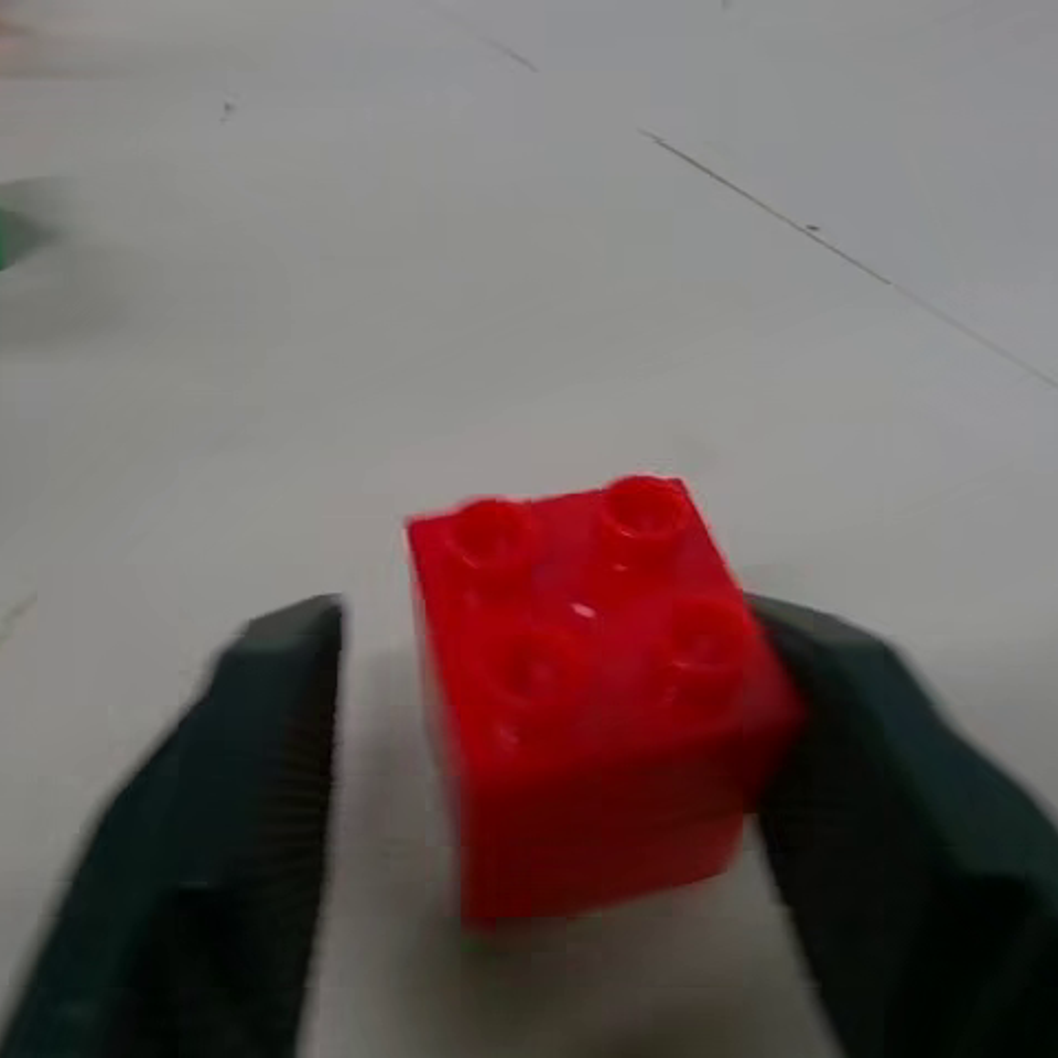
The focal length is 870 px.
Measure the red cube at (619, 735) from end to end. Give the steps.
Real span ≈ 4.4 cm
Edge pixels: (584, 492), (643, 893)
Span in the image = sqrt((643 - 584)^2 + (893 - 492)^2) = 405 px
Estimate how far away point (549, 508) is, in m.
0.092
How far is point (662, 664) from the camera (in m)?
0.077
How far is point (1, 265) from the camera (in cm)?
18.2
